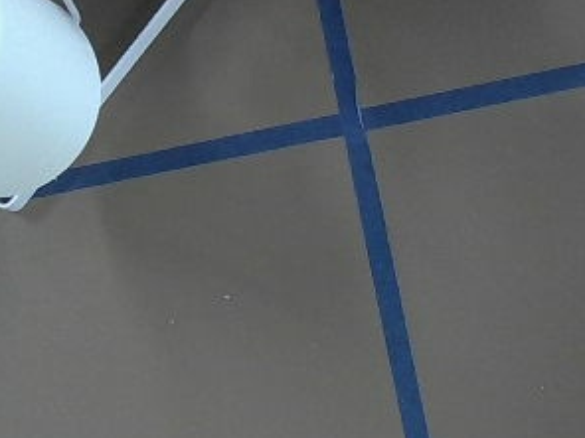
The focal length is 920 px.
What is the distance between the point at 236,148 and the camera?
398 mm

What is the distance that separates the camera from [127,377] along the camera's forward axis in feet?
1.277

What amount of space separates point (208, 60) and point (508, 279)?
0.159 m

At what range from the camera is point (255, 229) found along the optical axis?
0.394m

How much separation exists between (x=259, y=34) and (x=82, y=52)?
120 millimetres

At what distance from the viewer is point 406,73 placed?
1.308 ft

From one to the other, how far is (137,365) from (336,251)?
0.099 meters

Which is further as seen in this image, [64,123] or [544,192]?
[544,192]

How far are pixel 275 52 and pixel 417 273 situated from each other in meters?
0.113

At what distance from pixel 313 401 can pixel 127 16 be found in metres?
0.185

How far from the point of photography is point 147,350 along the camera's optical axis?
39.0 cm

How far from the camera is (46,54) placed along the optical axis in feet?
0.884

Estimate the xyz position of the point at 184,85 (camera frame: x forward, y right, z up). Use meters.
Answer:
(0.401, -0.047, 0.058)

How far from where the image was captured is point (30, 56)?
0.260 m

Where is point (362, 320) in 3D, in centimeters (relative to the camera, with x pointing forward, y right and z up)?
(38.9, 2.9, -4.3)

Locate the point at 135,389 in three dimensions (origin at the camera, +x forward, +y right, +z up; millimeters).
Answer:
(389, -67, -73)

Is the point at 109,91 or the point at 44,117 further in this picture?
the point at 109,91

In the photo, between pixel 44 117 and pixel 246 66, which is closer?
pixel 44 117

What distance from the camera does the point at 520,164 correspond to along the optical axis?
0.394 m

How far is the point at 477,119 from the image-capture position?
15.59 inches
